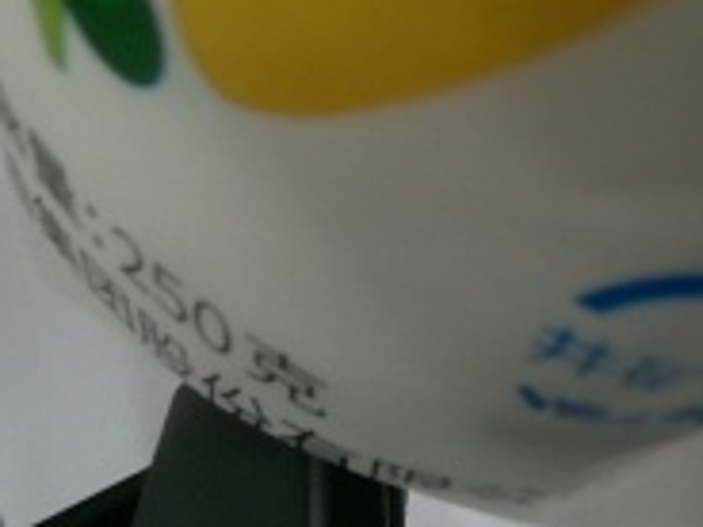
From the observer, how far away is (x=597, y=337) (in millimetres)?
50

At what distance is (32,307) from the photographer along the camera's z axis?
212 mm

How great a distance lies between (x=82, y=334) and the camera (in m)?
0.203

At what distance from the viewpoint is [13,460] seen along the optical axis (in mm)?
188

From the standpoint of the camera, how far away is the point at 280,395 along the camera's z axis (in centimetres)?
6.5

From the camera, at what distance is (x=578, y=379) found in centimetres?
5.2

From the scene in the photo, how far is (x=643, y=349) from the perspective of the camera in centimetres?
5.0

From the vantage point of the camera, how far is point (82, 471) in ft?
0.597

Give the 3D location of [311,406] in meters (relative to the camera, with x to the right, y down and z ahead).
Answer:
(-0.003, 0.011, 0.065)

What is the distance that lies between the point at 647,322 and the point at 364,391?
0.070 feet

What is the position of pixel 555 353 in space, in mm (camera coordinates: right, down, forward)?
(13, 6, 52)

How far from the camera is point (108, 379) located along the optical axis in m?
0.193

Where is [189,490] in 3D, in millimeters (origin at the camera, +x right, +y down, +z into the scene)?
(-12, 17, 66)
